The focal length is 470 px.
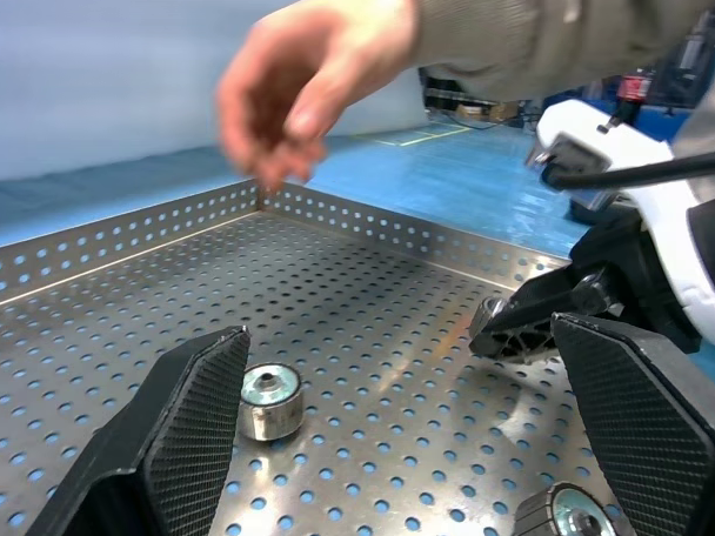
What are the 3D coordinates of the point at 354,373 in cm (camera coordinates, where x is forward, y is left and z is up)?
(27.4, 0.2, -6.3)

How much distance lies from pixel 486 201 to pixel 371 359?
0.38 metres

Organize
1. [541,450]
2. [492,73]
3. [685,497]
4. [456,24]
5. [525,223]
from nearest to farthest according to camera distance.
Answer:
1. [685,497]
2. [541,450]
3. [456,24]
4. [492,73]
5. [525,223]

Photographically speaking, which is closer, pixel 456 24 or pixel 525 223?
pixel 456 24

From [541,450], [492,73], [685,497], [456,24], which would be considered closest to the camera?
[685,497]

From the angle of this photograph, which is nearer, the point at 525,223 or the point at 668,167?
the point at 668,167

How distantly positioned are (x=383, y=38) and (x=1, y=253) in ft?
0.92

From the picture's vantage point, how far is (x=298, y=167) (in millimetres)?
277

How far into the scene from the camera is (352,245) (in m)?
0.45

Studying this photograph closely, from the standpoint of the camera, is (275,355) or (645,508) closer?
(645,508)

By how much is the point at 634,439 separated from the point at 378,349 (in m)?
0.23

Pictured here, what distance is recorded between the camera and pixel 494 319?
0.24m

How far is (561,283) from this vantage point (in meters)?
0.20

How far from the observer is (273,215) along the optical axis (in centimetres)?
49.8

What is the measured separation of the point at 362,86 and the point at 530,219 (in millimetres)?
372

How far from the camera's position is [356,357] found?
0.942 ft

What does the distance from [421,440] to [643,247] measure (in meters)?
0.14

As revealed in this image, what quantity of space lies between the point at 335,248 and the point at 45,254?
0.23 metres

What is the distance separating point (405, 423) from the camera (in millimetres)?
241

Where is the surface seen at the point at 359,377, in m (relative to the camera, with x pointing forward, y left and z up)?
(0.271, -0.001, -0.065)

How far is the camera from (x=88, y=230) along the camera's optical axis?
34.9 centimetres

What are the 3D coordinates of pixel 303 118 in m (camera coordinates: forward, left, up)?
(0.232, 0.027, 0.075)

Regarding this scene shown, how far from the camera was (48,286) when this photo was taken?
33.1 centimetres
